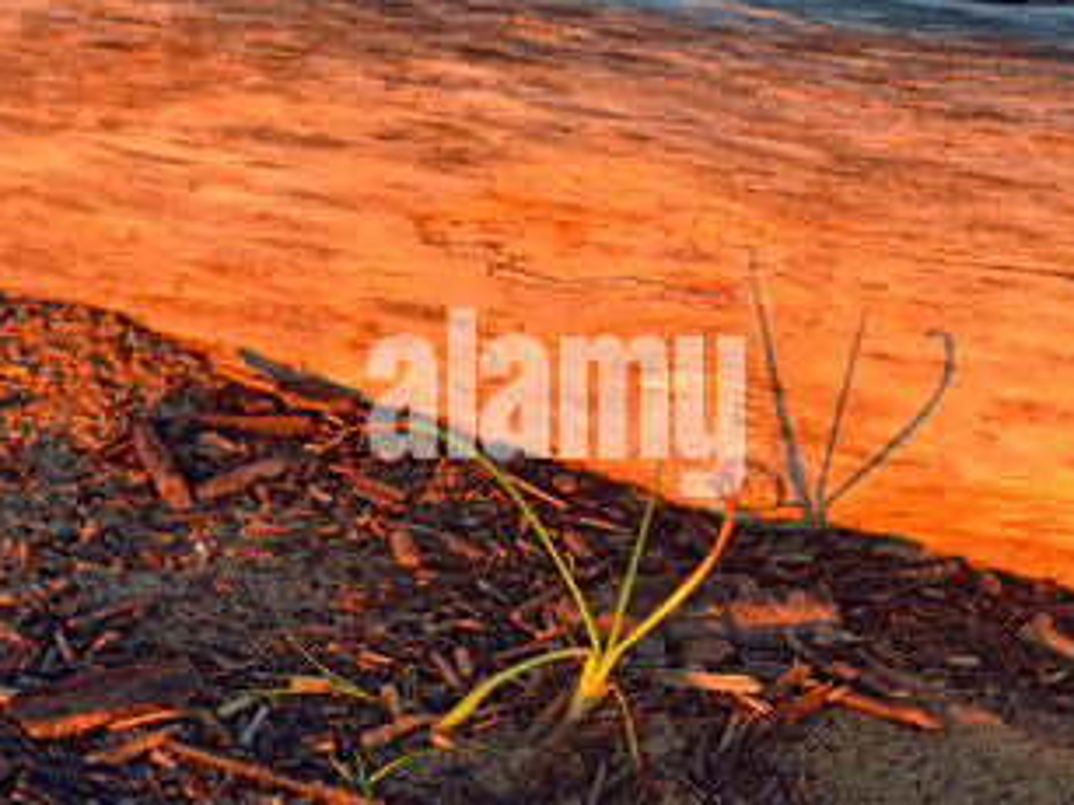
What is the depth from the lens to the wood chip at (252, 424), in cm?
338.1
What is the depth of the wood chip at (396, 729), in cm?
268.6
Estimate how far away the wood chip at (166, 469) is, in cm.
323.4
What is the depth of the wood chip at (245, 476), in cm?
324.7
